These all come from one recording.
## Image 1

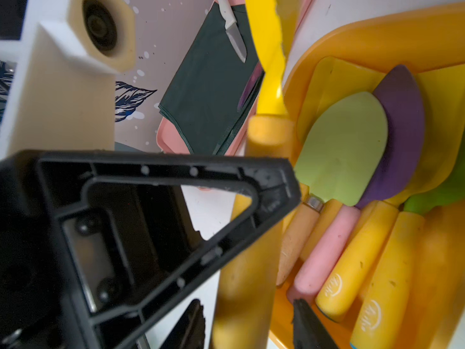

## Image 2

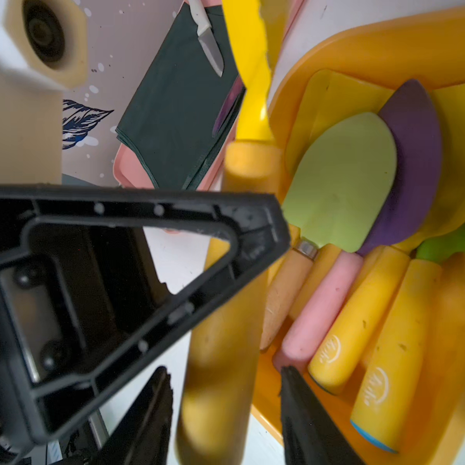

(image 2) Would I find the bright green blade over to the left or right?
Right
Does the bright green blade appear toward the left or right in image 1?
Right
